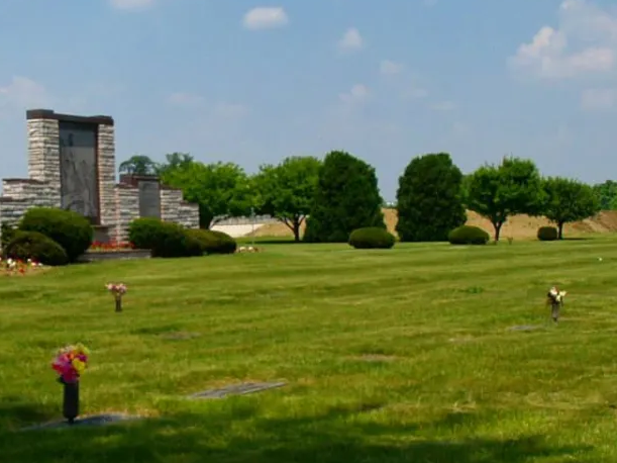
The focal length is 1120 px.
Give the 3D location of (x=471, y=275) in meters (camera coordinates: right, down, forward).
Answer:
(4.50, 1.26, 32.63)

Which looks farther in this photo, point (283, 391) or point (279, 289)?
point (279, 289)

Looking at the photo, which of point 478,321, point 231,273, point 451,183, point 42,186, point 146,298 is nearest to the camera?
point 478,321

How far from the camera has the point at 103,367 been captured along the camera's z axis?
12887mm

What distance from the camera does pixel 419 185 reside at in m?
70.7

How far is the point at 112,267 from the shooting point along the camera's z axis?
33.8 meters

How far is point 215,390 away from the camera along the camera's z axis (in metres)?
11.4

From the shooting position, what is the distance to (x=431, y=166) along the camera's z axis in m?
70.6

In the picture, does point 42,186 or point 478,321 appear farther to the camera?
point 42,186

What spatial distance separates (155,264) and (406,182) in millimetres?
36961

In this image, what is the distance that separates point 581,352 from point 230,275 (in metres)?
17.0

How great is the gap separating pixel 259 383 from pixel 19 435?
352 cm

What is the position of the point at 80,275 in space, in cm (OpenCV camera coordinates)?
(-631, 122, 3040)

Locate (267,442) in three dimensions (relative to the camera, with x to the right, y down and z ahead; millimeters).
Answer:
(-337, 1646, 8766)

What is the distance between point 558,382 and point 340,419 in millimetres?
3416

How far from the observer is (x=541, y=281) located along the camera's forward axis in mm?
29651

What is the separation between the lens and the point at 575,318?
20.0 metres

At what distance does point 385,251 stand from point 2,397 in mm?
41594

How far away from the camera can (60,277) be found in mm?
29699

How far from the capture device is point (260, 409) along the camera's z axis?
1015 cm

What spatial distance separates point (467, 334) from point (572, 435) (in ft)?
26.1

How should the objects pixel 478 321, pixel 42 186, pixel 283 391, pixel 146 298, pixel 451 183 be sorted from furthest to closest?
1. pixel 451 183
2. pixel 42 186
3. pixel 146 298
4. pixel 478 321
5. pixel 283 391

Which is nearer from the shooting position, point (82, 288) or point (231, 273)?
point (82, 288)
